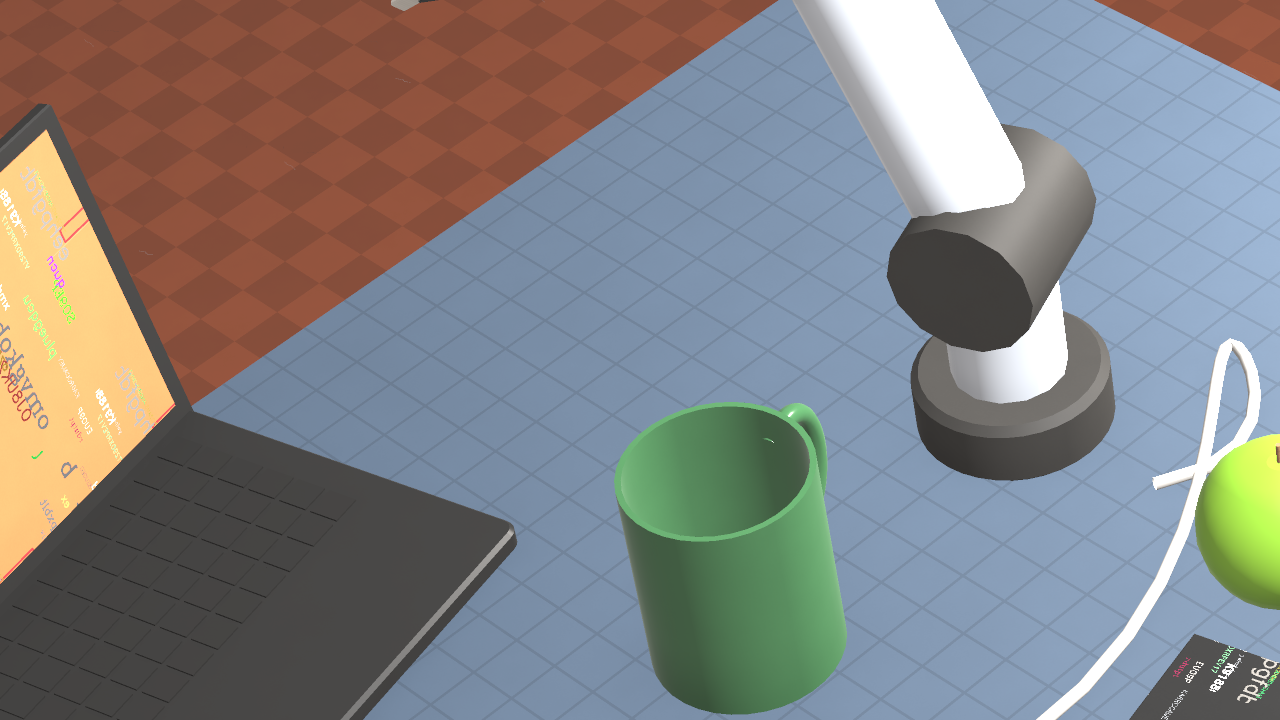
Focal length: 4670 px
Q: dist the point at 1022,303 to the mug at 744,586 in cm?
A: 19
Q: What's the distance to the mug at 744,586 from the camera position in cm?
A: 206
Q: Tell me how far into the scene the point at 791,662 sits, measured from the camera. (in cm)
A: 209
Q: How far would I have to move to get from the point at 1026,269 to the point at 421,9 in a straight line in cm?
A: 185
Q: Please estimate how far the point at 791,662 lies from the point at 180,365. (in cm)
A: 157
Q: How far do you reckon the point at 1169,149 is from the point at 860,247 in cm?
A: 17
Q: Please determine whether the point at 1026,269 is closer to the camera than the point at 180,365. Answer yes or no.
A: yes
Q: What's the z-distance of the point at 1022,303 from the camera in cm?
A: 212
